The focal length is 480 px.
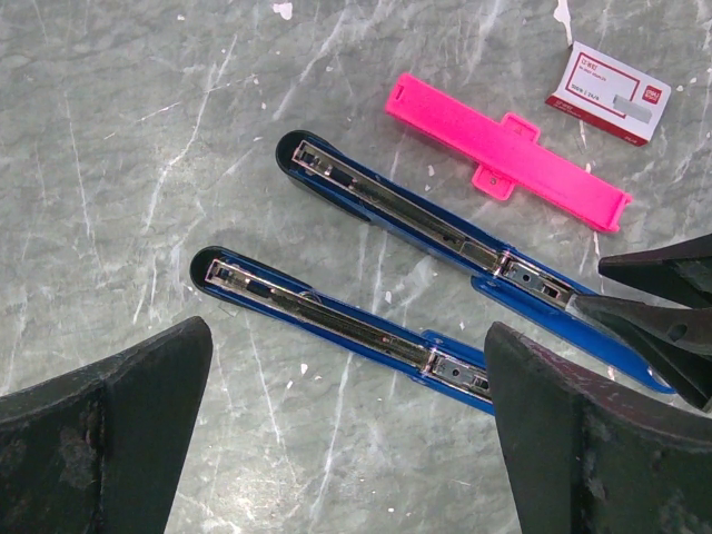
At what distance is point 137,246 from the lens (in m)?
0.292

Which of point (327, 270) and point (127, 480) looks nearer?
point (127, 480)

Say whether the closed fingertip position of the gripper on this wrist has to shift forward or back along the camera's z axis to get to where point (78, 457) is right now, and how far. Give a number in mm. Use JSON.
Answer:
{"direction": "back", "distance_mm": 67}

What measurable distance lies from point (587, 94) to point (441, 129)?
98mm

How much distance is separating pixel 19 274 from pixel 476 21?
0.322 meters

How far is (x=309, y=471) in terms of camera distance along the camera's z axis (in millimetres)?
291

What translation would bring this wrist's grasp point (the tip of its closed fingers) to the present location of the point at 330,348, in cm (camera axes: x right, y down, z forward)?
(-1.2, 3.1, 14.4)

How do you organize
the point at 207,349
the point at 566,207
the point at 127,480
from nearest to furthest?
the point at 127,480
the point at 207,349
the point at 566,207

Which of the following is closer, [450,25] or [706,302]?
[706,302]

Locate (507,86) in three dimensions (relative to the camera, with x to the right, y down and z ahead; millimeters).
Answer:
(97, -115, 302)

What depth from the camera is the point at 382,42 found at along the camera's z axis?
0.985 ft

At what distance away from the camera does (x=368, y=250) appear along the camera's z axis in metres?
0.296

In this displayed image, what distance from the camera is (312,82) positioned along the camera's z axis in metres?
0.298

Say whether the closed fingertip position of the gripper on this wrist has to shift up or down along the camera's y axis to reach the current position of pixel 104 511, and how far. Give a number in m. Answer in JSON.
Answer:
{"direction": "down", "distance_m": 0.027}

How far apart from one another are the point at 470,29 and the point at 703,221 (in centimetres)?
19.5

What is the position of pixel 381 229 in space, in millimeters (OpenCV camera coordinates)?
(16, -23, 296)

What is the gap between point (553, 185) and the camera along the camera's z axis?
285mm

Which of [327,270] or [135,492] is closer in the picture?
[135,492]

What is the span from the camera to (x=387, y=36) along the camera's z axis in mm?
301

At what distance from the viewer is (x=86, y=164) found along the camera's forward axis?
0.293m

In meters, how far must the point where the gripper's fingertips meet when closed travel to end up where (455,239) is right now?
0.142

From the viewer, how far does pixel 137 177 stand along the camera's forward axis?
293 mm

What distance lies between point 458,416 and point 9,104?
333mm

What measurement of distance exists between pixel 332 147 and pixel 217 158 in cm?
7.5

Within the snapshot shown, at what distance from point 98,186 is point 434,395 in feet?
0.791

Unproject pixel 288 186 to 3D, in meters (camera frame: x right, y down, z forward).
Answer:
(-0.041, -0.049, 0.296)

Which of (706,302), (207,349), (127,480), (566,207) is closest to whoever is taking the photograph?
(127,480)
